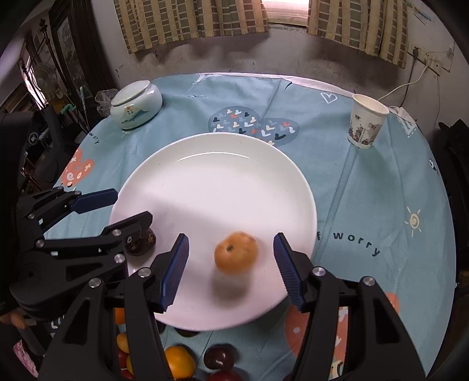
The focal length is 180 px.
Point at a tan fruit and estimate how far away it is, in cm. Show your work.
Pixel: (236, 253)
Edge pixels: (225, 238), (248, 269)
Span in the image = sqrt((248 - 225)**2 + (269 - 238)**2) = 39 px
Actual span ~ 3.7 cm
Distance = focal length * actual span / span in the image = 180 * 3.7 / 39 = 17.1 cm
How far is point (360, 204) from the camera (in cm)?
20.2
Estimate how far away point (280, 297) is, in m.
0.134
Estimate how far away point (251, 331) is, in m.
0.145
